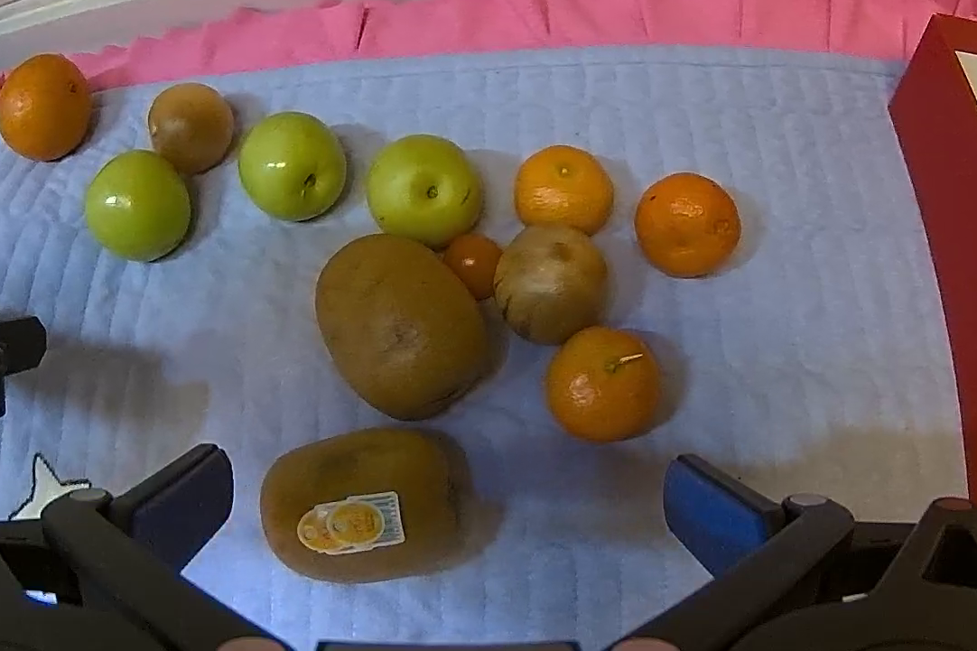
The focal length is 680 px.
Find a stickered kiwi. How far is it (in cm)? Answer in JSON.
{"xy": [362, 501], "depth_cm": 19.5}
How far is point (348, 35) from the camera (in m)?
0.331
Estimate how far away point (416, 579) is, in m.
0.222
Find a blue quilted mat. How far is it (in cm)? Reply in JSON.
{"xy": [766, 106], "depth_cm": 29.0}
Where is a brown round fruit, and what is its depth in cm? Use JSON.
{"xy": [190, 127], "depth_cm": 29.5}
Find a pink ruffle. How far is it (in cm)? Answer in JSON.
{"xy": [540, 9], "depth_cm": 32.1}
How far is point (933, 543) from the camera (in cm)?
6.6
